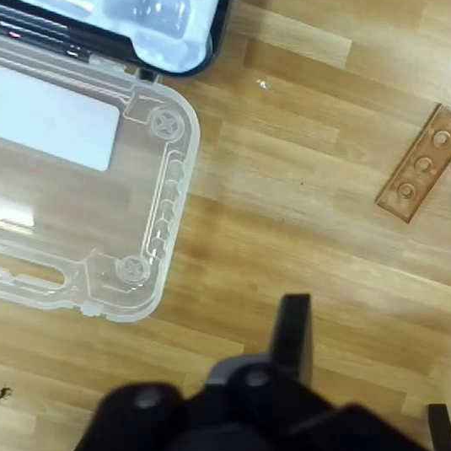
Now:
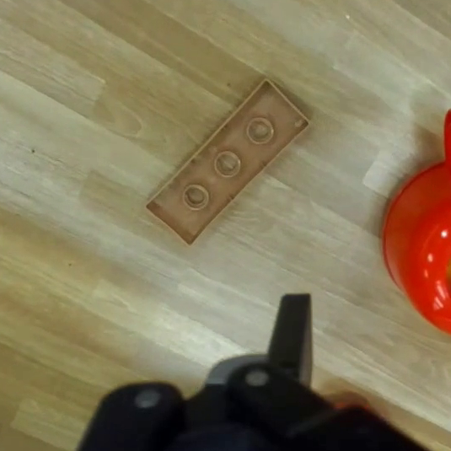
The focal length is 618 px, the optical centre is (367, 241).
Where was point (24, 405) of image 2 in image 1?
[316, 349]
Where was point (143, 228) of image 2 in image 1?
[375, 218]
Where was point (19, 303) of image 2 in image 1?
[306, 282]
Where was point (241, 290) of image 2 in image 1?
[444, 249]
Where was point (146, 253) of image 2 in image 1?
[379, 235]
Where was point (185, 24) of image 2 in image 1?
[383, 81]
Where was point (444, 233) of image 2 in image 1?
out of view
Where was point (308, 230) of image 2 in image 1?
out of view
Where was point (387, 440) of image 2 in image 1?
on the gripper
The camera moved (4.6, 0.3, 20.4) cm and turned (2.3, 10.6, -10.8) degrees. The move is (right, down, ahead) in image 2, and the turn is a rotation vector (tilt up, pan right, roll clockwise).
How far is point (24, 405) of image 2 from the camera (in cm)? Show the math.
Match in image 1: (316, 349)
Lens distortion: small
Without the rotation = (316, 349) rotated by (-2.3, -10.6, 10.8) degrees = (175, 356)
Shift in x = 175 - 24 = 151 px
Pixels from centre = 175 - 367 = -192 px
Depth = (focal length · move right - pixels from centre · move ahead) / shift = (618 · 4.6 - (-192) · 20.4) / 151 = (2842.8 - (-3916.8)) / 151 = 6759.6 / 151 = 44.8 cm
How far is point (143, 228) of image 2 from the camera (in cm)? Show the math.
Match in image 1: (375, 218)
Lens distortion: small
Without the rotation = (375, 218) rotated by (-2.3, -10.6, 10.8) degrees = (262, 234)
Shift in x = 262 - 143 = 119 px
Pixels from centre = 262 - 367 = -105 px
Depth = (focal length · move right - pixels from centre · move ahead) / shift = (618 · 4.6 - (-105) · 20.4) / 119 = (2842.8 - (-2142)) / 119 = 4984.8 / 119 = 41.9 cm
